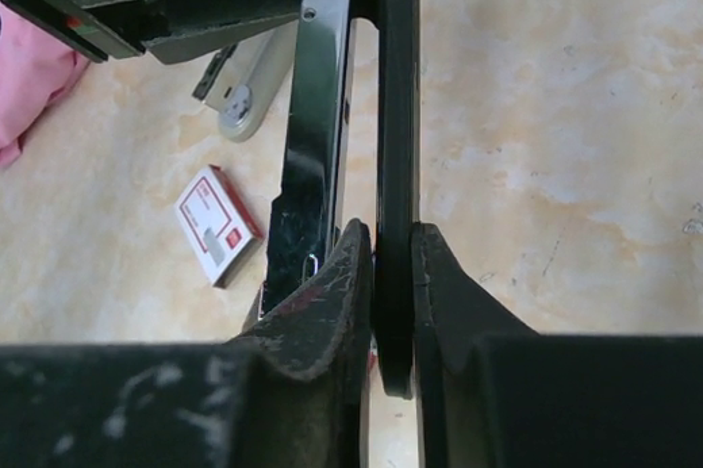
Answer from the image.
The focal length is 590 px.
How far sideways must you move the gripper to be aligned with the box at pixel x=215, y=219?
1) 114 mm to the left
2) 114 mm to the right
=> 1) 114 mm to the left
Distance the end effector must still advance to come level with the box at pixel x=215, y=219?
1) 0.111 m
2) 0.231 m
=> 1) 0.111 m
